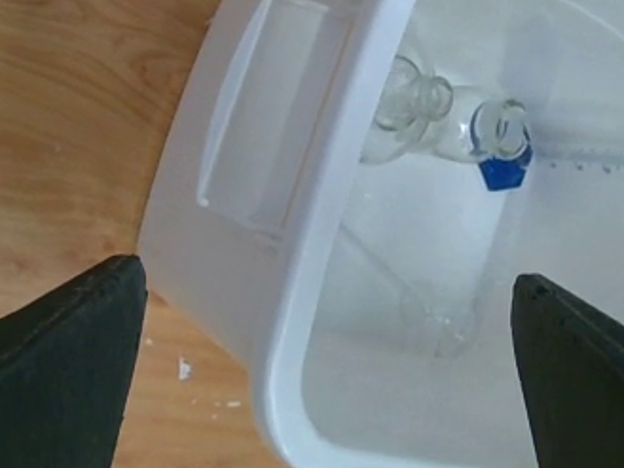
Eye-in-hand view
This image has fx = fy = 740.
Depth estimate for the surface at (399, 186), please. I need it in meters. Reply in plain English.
I'd say 0.484m.
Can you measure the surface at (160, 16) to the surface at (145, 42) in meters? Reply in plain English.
I'd say 0.016m.
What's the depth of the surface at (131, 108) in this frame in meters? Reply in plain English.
The camera is 0.375m from the surface at (131, 108).
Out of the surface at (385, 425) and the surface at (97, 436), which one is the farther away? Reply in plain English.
The surface at (385, 425) sits farther back.
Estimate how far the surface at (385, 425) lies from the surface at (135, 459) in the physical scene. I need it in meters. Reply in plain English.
Around 0.166m, point to point.
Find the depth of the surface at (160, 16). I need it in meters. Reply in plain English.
Its depth is about 0.373m.
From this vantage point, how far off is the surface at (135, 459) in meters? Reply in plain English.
About 0.413m from the camera.
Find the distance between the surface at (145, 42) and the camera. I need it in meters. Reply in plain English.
Roughly 0.372m from the viewpoint.
